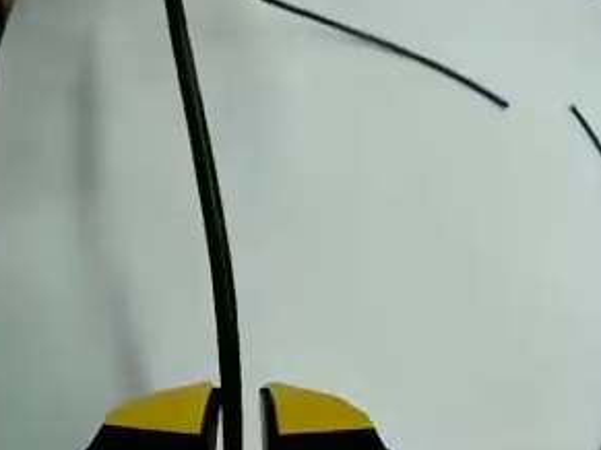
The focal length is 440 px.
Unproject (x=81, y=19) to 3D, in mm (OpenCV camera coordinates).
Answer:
(-166, -158, 280)

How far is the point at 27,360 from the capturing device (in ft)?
0.555

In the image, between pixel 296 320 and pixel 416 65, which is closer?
pixel 296 320

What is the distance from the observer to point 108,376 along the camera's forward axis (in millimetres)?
180

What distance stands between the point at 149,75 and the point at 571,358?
35.7 cm

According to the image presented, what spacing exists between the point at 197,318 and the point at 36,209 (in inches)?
4.15

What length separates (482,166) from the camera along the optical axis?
1.051 ft

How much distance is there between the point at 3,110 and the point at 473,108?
14.43 inches

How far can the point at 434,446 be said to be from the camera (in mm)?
208

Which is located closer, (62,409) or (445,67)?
(62,409)

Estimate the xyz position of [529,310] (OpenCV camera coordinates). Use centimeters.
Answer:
(15.9, 6.1, 26.9)

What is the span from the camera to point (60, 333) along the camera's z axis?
0.594ft

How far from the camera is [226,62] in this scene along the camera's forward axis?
29.6 cm

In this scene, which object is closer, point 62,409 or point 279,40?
point 62,409

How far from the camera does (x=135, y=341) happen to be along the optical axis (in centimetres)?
19.2

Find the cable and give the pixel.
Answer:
(209, 219)

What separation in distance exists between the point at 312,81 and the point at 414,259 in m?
0.147

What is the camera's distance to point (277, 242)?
240 millimetres
